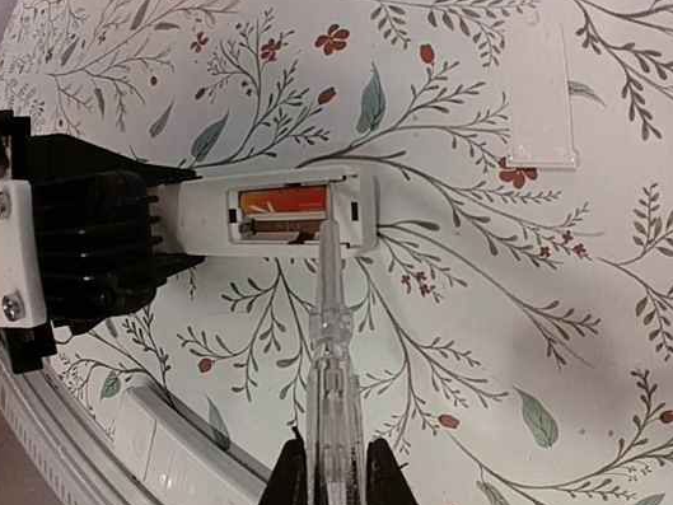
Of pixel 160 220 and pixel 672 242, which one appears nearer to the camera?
pixel 672 242

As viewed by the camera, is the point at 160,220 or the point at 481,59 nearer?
the point at 481,59

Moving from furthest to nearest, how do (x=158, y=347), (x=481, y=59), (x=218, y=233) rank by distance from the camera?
(x=158, y=347)
(x=218, y=233)
(x=481, y=59)

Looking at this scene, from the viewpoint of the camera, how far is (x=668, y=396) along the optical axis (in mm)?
121

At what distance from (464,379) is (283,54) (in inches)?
6.73

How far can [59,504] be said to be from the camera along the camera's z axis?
0.297 meters

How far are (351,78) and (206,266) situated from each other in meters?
0.117

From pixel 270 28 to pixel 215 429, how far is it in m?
0.212

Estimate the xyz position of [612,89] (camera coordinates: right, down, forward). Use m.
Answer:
(0.104, -0.060, 0.133)

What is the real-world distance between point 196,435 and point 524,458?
158mm

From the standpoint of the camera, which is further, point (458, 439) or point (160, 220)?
point (160, 220)

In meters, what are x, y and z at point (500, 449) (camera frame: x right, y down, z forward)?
(0.063, 0.077, 0.148)

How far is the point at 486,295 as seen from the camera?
0.506 feet

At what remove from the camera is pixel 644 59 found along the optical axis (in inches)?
4.96

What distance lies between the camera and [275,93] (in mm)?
201

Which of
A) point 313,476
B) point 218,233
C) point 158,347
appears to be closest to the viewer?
point 313,476

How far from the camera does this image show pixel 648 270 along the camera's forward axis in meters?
0.127

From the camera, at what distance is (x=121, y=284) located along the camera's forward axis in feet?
0.296

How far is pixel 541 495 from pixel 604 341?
6.5 centimetres

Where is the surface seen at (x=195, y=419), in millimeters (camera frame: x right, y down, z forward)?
(-77, 92, 218)

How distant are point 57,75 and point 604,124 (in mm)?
413

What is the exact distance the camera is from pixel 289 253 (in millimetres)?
175

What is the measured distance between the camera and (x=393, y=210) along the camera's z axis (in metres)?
0.172
